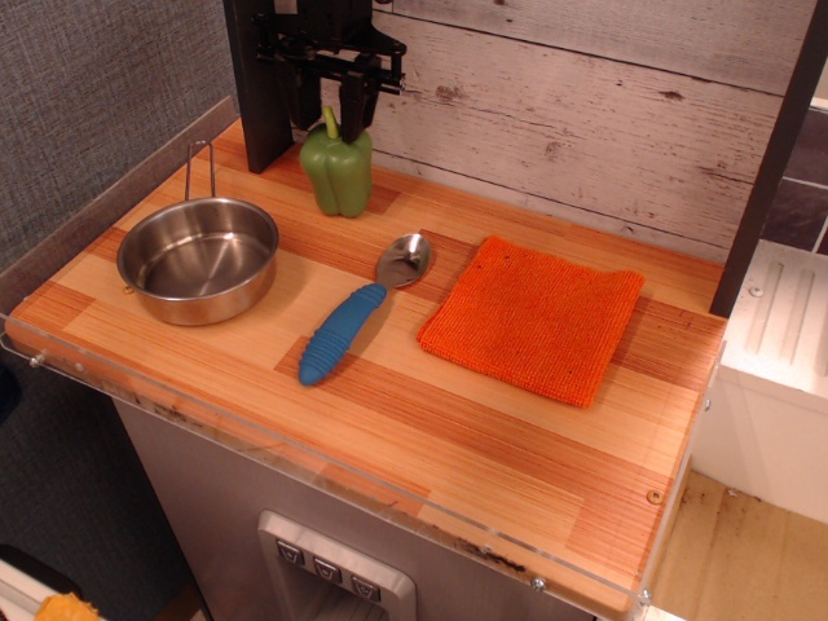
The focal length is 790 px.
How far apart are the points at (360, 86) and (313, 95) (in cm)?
5.6
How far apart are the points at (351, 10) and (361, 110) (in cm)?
5.9
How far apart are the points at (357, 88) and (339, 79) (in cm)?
2.0
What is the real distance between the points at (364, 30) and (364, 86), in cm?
3.5
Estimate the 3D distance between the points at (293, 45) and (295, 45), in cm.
0.2
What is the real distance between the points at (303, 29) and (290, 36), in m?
0.013
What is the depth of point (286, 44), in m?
0.493
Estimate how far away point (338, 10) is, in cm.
45.7
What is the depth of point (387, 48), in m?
0.470
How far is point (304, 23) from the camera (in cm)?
47.0
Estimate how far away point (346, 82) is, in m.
0.482
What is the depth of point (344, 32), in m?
0.472
